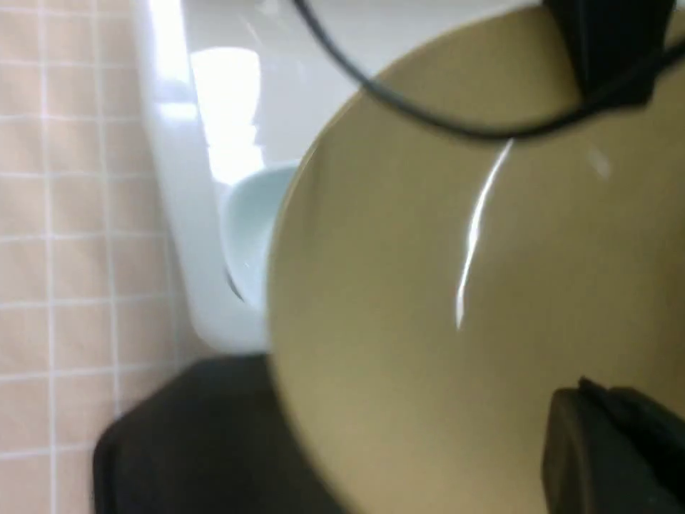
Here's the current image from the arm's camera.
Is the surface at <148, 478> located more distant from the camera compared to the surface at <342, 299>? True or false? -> True
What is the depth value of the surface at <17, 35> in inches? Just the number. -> 20.2
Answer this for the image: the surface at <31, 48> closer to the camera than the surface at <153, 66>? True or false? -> False
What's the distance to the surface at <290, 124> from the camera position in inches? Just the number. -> 21.3
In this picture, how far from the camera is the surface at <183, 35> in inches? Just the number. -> 14.9
